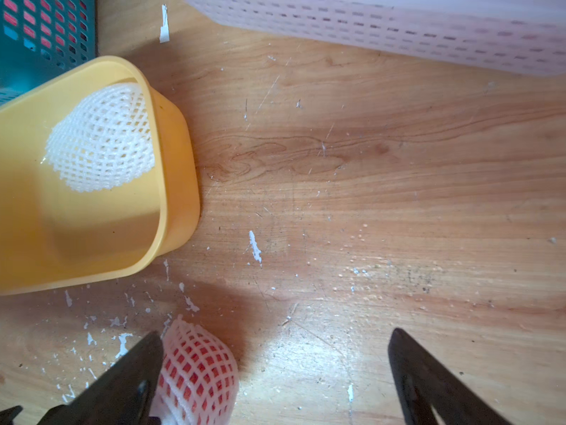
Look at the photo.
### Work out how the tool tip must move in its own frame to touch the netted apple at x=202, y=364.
6.2 cm left, 10.5 cm down, 5.7 cm forward

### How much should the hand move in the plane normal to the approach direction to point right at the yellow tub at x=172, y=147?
8.8 cm left, 4.1 cm up

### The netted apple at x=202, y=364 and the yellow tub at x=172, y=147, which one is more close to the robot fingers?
the netted apple

